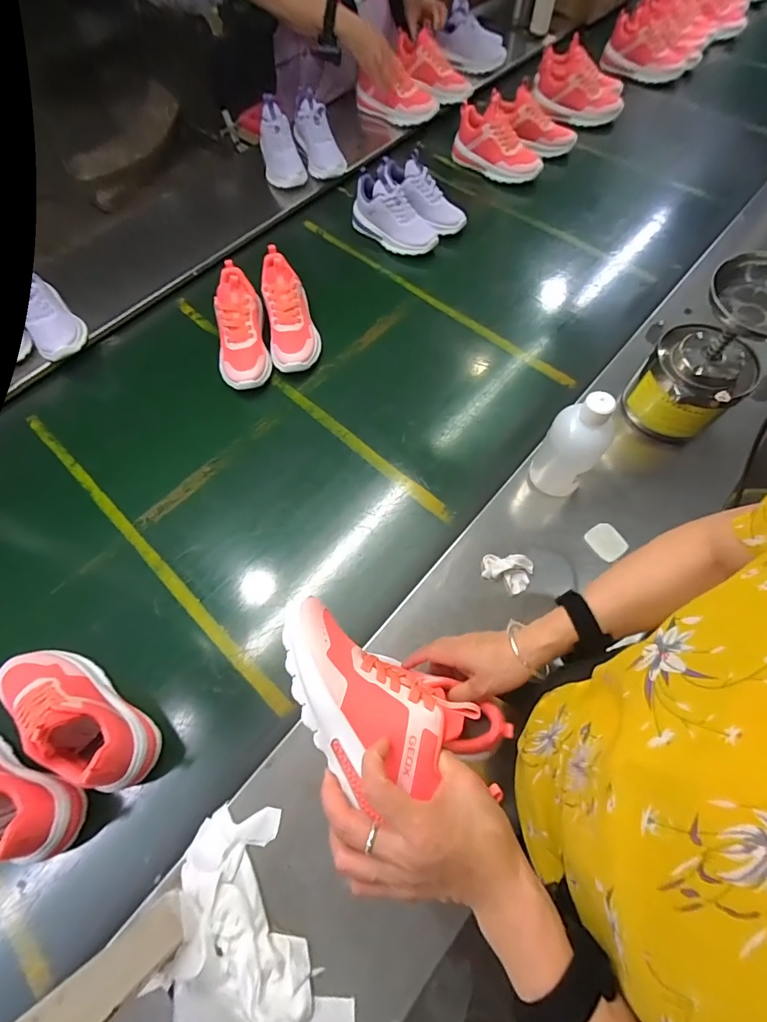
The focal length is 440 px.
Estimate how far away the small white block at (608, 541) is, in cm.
62.7
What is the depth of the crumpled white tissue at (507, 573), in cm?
60.1
